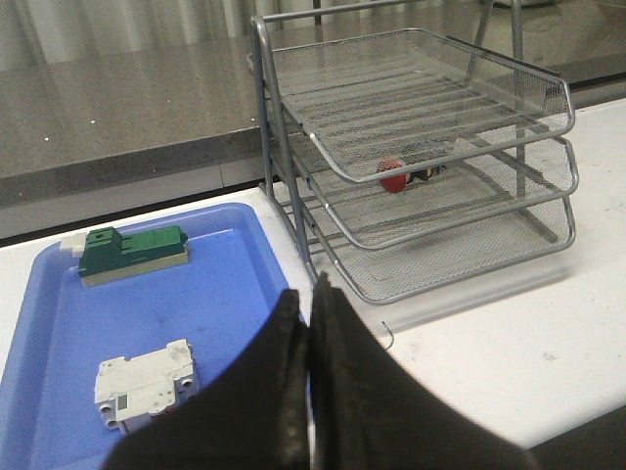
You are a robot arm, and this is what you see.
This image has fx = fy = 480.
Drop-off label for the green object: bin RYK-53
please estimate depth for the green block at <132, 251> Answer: 55.0 cm
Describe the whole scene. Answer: A blue tray on a white surface holds a green item near its back edge and a whitish item closer to the camera. To the right is a grey metal mesh rack with stacked levels, with something red and black inside it. A dark, blurry shape juts in from the bottom edge, and a grey-brown panel runs behind everything.
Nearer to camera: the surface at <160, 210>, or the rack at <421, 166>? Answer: The rack at <421, 166>
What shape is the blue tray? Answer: Rectangular with rounded corners
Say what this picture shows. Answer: A blue tray holding a green object and a white object sits on a white surface beside a tiered wire mesh rack.
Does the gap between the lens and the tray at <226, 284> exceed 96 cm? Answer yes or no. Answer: No
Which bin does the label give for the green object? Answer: The label gives bin RYK-53.
